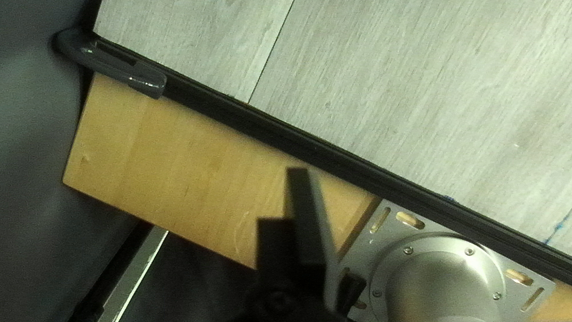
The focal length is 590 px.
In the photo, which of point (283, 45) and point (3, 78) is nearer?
point (3, 78)

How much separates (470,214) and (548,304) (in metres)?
0.12

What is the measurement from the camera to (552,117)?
1.728ft

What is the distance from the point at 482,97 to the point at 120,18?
0.32 m

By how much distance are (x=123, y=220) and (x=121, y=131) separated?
175 mm

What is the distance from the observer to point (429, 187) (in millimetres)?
557

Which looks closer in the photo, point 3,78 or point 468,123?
point 3,78

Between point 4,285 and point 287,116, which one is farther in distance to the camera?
point 287,116

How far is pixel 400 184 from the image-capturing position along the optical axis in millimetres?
550

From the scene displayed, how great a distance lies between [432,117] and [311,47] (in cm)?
12.3

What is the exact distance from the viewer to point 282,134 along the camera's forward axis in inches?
20.95

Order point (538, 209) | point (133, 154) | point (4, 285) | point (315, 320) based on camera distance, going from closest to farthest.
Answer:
point (315, 320)
point (4, 285)
point (133, 154)
point (538, 209)

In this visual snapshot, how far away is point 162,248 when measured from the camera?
26.77 inches

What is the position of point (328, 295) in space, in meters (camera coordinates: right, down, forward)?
(0.008, 0.027, 0.117)

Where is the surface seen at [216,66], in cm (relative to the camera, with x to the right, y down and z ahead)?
(-6.3, -8.5, 53.6)

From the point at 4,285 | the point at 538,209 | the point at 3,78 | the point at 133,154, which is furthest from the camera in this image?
the point at 538,209

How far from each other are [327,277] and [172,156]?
0.40 metres

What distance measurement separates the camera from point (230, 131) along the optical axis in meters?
0.51

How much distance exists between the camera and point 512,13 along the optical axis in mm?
502

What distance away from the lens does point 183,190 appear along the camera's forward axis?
503 millimetres

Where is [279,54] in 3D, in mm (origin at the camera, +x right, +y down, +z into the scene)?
(-6, -94, 528)

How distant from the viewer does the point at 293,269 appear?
11.3 centimetres

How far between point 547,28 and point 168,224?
353 mm
